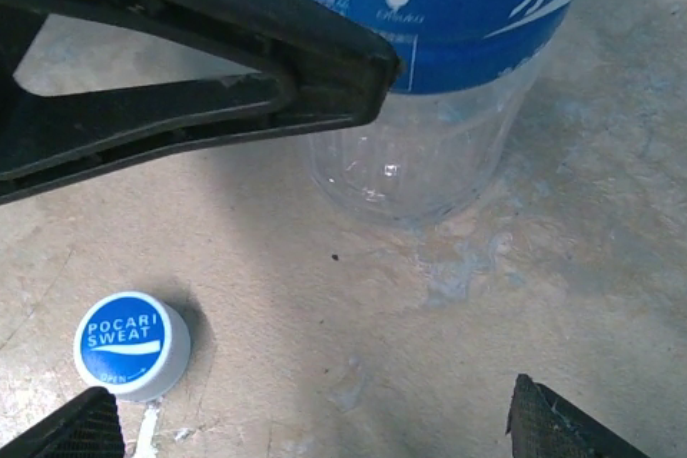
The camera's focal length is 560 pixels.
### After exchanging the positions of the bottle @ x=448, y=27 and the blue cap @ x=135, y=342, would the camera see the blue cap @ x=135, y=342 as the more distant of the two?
no

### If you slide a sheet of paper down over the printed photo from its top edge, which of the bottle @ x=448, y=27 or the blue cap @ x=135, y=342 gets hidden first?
the bottle

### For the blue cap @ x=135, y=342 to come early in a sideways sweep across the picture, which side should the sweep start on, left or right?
left

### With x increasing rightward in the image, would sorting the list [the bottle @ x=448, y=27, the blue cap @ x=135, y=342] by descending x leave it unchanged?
yes

